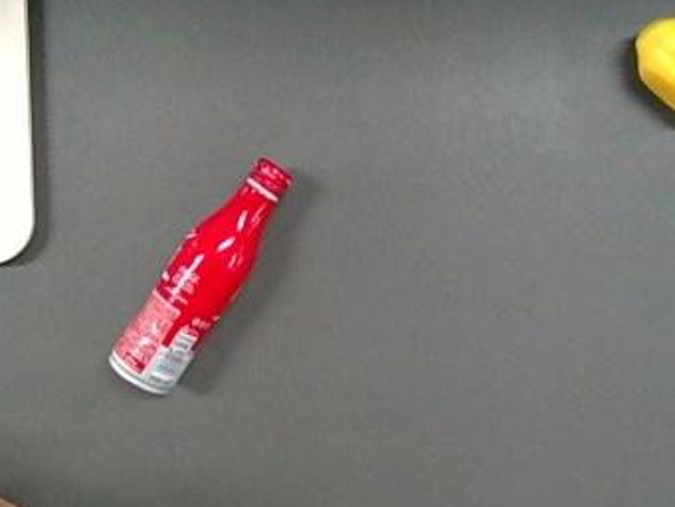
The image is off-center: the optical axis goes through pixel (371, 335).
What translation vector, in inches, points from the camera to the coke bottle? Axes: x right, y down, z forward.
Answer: (-4.8, -1.5, 21.0)
